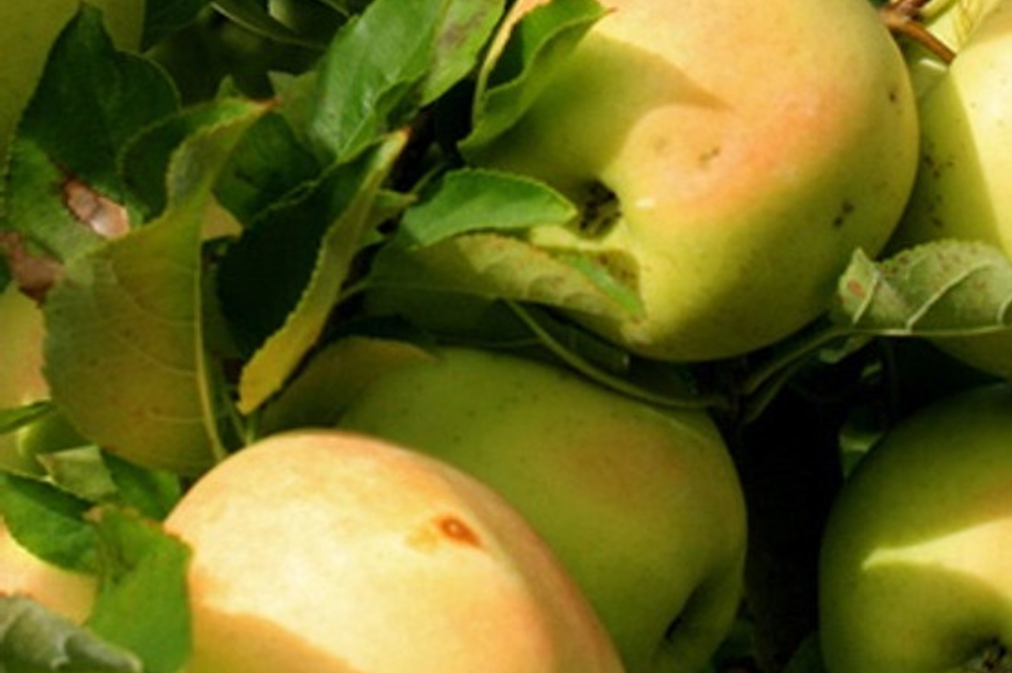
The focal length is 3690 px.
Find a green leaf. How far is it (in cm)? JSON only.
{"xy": [145, 320], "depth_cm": 60.0}
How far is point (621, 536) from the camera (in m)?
0.622
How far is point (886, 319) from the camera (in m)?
0.625
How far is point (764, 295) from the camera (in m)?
0.627
